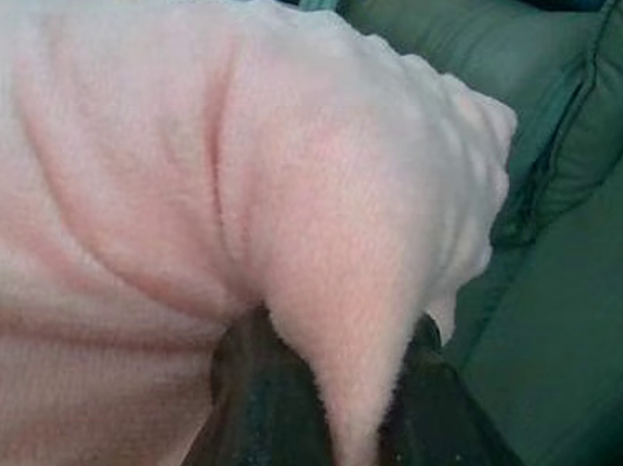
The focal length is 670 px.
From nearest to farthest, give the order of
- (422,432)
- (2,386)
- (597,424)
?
(422,432) → (2,386) → (597,424)

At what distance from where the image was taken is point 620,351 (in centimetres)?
52.9

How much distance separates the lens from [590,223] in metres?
0.59

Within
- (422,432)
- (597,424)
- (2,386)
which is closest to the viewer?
(422,432)

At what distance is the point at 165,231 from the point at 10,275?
0.02 m

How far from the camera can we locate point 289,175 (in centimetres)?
8.2

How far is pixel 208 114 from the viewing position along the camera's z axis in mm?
95

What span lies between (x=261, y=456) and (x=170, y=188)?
45mm

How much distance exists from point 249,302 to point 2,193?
0.128ft

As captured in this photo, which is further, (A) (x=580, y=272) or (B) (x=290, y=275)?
(A) (x=580, y=272)

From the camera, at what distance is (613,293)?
1.797ft

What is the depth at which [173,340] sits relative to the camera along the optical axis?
0.09 m

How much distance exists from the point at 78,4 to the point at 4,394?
0.233 ft

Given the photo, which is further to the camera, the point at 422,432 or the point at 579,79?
the point at 579,79

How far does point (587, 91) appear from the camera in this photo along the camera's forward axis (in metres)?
0.59

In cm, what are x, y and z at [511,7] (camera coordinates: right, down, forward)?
(22.9, -25.8, 81.0)

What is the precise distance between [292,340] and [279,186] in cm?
2.0

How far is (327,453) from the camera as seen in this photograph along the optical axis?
63mm

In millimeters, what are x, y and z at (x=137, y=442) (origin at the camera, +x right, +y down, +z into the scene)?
(-24, 29, 90)

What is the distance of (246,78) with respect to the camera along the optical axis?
94 mm

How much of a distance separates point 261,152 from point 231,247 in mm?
13

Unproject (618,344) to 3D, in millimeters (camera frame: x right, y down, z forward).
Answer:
(239, 89, 531)
